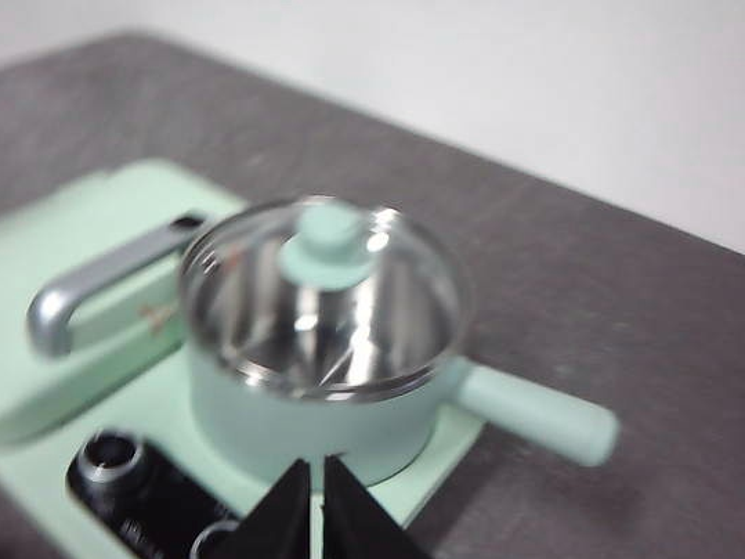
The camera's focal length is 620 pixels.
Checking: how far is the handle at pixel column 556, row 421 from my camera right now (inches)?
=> Roughly 12.4 in from the viewpoint.
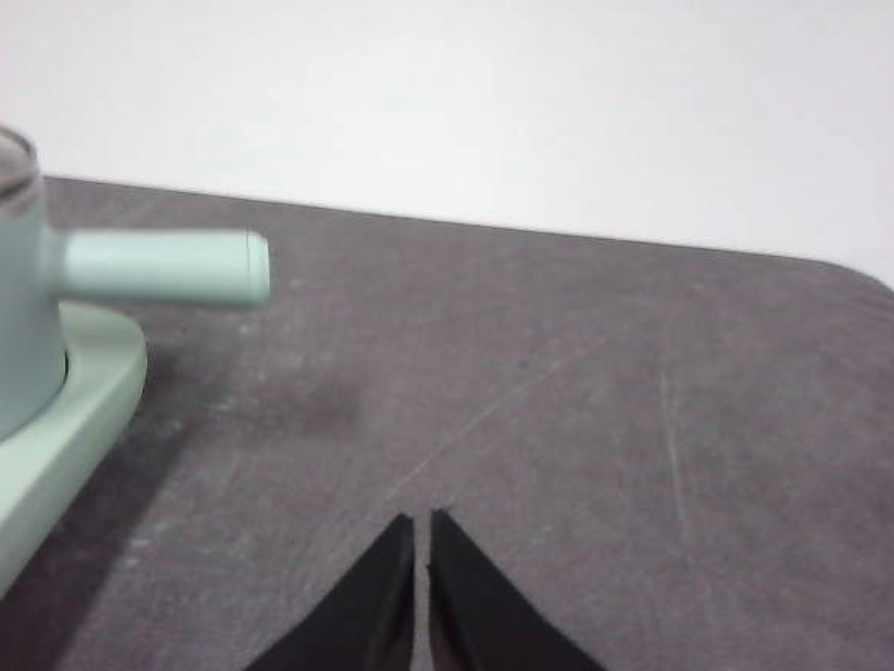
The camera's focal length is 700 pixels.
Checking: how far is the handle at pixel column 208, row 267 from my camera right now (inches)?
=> Roughly 10.7 in from the viewpoint.
